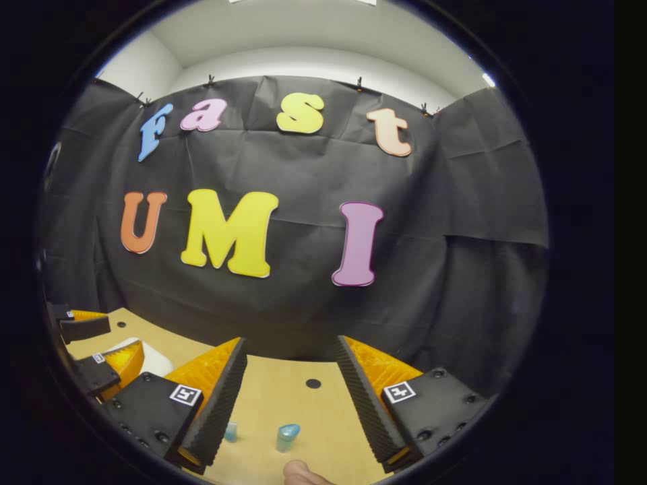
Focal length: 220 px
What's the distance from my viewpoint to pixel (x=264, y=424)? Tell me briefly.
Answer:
Pixel (x=264, y=424) appears at a camera distance of 372 millimeters.
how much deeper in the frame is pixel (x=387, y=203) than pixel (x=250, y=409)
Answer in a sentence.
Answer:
The offset in depth of pixel (x=387, y=203) relative to pixel (x=250, y=409) is 330 millimeters.
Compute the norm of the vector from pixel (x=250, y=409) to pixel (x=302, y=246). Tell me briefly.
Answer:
The distance separating pixel (x=250, y=409) and pixel (x=302, y=246) is roughly 591 millimeters.
